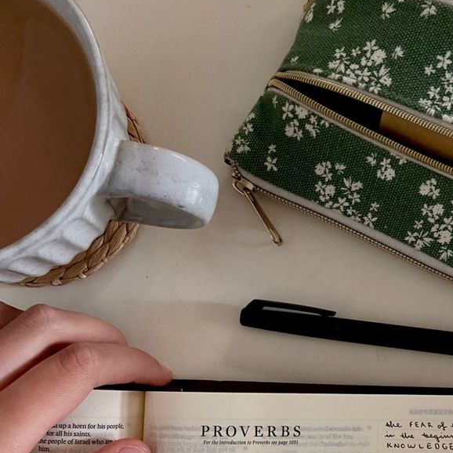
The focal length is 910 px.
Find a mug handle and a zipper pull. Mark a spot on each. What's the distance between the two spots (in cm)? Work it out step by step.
Mug handle: pixel (161, 187), depth ≈ 28.2 cm
Zipper pull: pixel (255, 204), depth ≈ 37.6 cm
Difference across the image ≈ 2.7 cm
Depth difference = 37.6 - 28.2 = 9.4 cm
Straight-line distance = sqrt(difference across the image^2 + depth difference^2) = sqrt(2.7^2 + 9.4^2) = 9.8 cm
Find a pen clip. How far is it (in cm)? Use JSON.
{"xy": [279, 309], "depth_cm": 38.1}
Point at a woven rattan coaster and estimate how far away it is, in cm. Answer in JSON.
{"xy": [99, 244], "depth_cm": 36.6}
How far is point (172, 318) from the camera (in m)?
0.38
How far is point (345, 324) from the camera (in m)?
0.37
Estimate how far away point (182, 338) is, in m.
0.38
